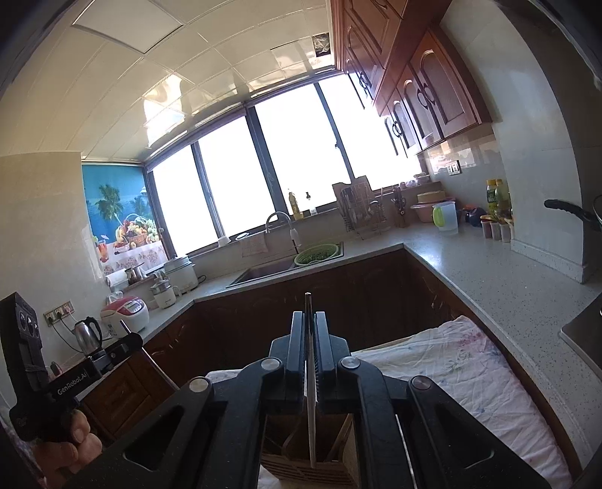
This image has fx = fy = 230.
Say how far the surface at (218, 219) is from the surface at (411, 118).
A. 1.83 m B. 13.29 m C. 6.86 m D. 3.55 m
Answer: A
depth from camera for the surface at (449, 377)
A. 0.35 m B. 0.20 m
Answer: A
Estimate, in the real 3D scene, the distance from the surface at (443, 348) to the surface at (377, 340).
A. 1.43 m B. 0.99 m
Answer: B
